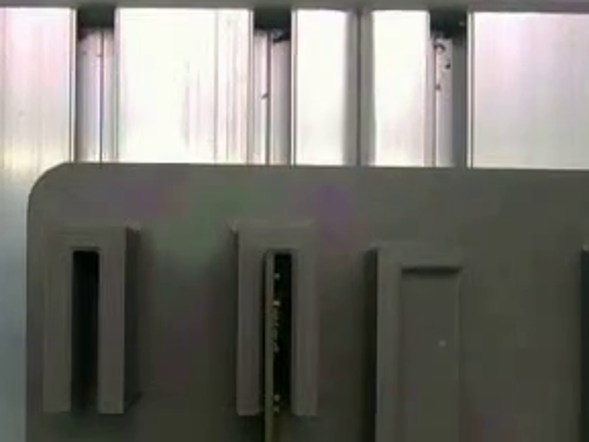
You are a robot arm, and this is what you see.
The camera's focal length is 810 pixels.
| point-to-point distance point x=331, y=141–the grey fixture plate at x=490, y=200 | 3.7 centimeters |
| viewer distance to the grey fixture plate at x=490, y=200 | 17.6 centimeters |
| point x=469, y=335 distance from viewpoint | 17.4 centimeters |
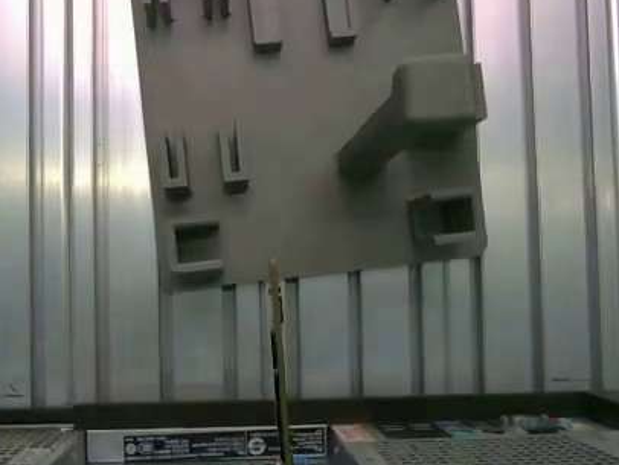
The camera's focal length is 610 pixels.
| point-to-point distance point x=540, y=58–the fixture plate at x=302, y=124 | 16.7 centimeters |
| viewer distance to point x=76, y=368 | 35.7 centimeters |
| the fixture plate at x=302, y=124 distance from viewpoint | 38.2 centimeters |
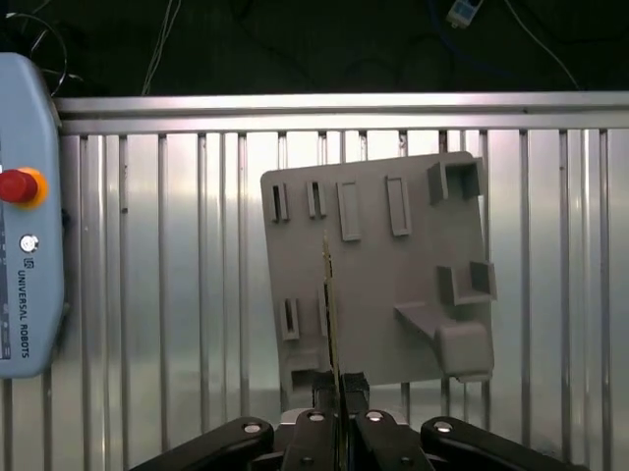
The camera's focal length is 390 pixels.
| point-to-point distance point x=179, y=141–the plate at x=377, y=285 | 24.1 centimeters |
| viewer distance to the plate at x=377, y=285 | 37.3 centimeters |
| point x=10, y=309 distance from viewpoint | 34.7 centimeters |
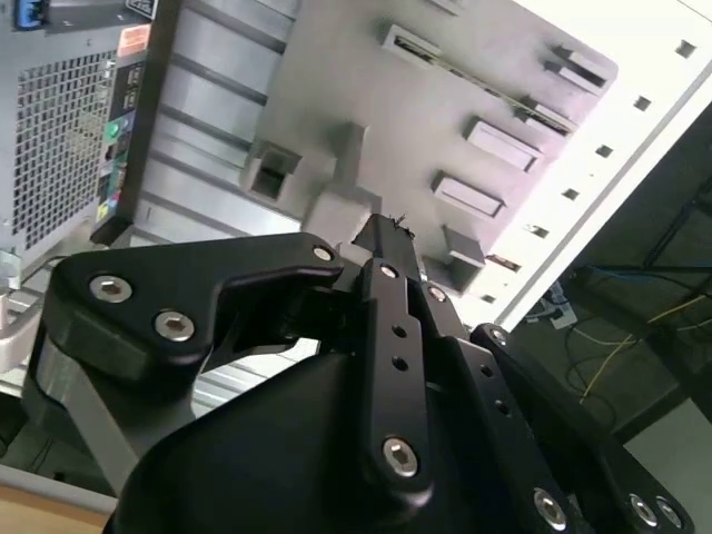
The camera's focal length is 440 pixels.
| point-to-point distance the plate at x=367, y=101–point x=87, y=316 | 28.7 centimeters |
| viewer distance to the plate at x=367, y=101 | 31.9 centimeters |
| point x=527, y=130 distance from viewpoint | 32.4 centimeters |
